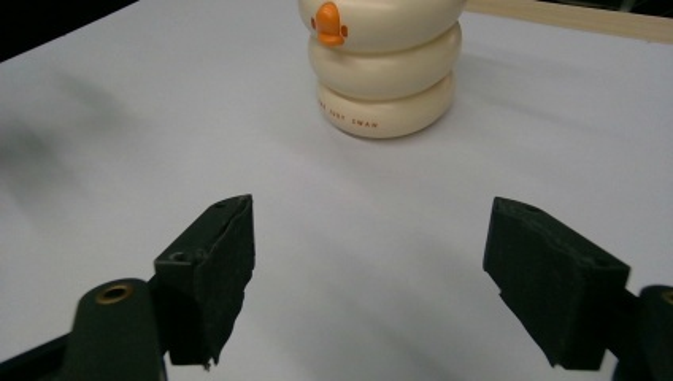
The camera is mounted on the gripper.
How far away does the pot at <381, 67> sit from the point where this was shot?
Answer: 19.7 centimeters
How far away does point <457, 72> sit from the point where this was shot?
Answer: 28.0 centimeters
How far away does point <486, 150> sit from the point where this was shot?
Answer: 22.1 centimeters
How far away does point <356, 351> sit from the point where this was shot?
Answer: 15.7 centimeters
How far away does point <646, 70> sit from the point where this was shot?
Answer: 24.5 centimeters
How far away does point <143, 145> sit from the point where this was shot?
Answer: 28.0 centimeters
